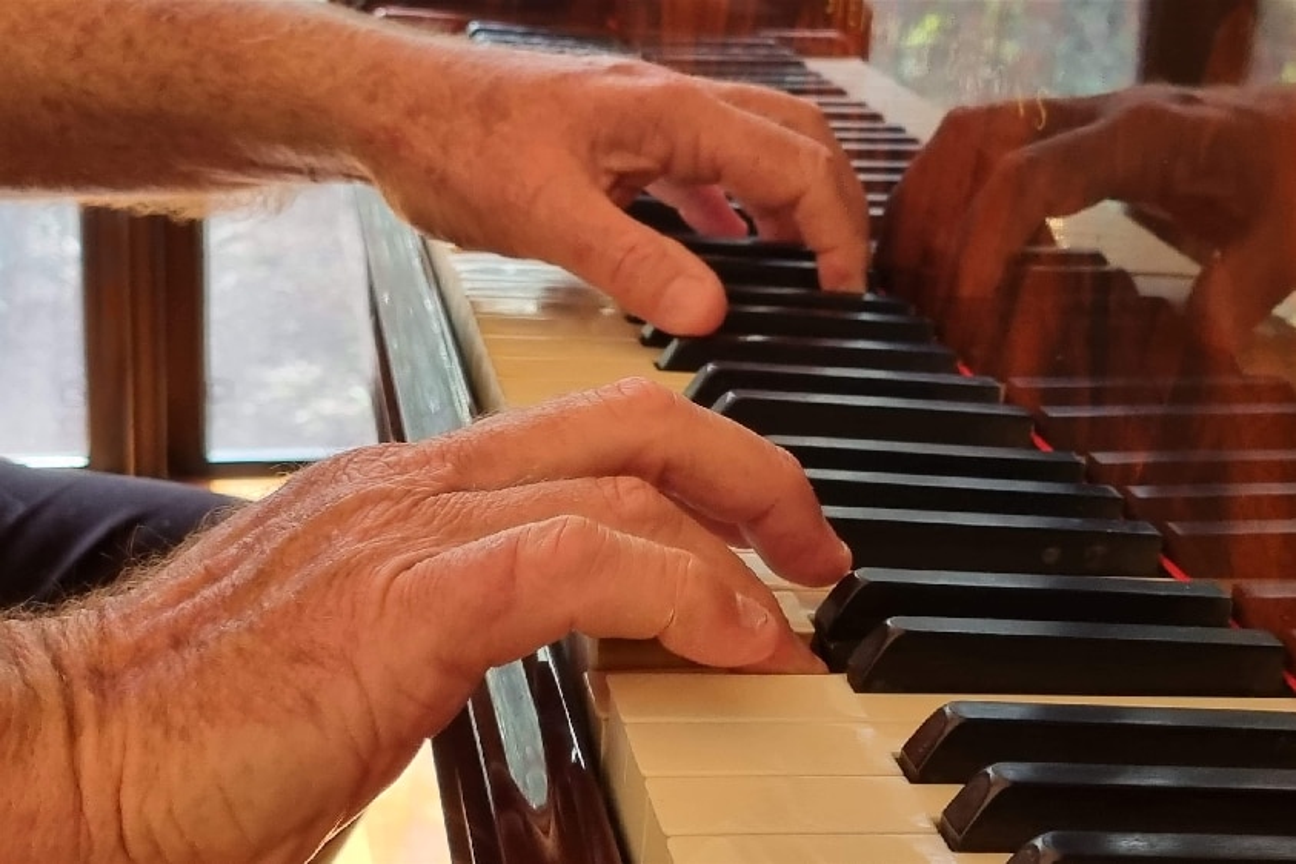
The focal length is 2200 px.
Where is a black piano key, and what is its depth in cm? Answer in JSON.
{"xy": [1064, 658], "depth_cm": 47.0}
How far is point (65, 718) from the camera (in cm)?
43.6
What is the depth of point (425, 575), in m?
0.431
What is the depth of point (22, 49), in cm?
66.9
